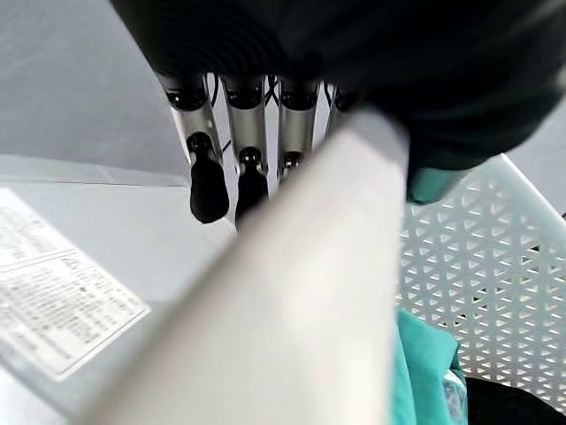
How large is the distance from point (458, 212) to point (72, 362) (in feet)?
0.804

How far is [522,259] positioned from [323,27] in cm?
21.6

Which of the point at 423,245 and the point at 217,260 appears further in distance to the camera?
the point at 423,245

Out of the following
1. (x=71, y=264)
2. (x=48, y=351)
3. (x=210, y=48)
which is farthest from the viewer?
(x=71, y=264)

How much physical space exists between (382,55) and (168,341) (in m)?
0.063

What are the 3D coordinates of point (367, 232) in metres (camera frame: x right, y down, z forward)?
(0.018, 0.001, 0.062)

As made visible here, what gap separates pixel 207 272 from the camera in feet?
0.211

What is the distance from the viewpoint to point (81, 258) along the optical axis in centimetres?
21.3

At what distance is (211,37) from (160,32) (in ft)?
0.039

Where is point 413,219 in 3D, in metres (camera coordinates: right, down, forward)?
(0.087, -0.007, 0.194)

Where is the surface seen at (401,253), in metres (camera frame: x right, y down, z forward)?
(0.086, 0.019, 0.212)

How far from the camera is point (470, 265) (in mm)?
203

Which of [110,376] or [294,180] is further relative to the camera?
[110,376]

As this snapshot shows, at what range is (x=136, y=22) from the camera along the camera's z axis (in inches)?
2.36

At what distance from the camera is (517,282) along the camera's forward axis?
19.6 centimetres

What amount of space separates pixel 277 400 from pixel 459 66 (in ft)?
0.201

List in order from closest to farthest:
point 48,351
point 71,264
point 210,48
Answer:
point 210,48 < point 48,351 < point 71,264

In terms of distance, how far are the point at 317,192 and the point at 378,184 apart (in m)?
0.017

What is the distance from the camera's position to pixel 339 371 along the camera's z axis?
0.047 m

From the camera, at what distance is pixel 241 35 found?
5.6 centimetres

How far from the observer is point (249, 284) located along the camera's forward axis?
52 millimetres

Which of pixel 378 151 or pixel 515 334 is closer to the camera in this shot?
pixel 378 151

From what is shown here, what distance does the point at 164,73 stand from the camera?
7.5 centimetres
